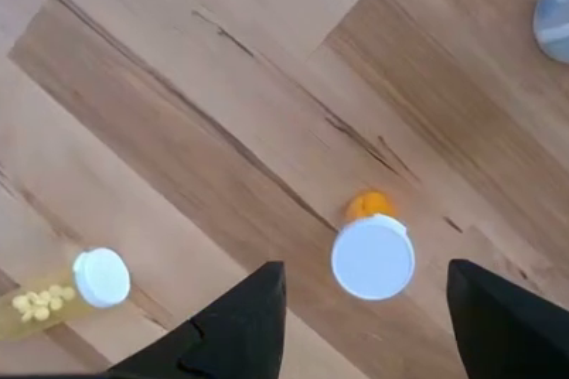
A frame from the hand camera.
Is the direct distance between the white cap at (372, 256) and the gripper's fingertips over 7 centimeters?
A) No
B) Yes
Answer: A) No
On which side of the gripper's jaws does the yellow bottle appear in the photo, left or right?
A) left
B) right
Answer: A) left
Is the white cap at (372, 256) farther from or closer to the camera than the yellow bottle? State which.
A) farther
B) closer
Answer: B) closer
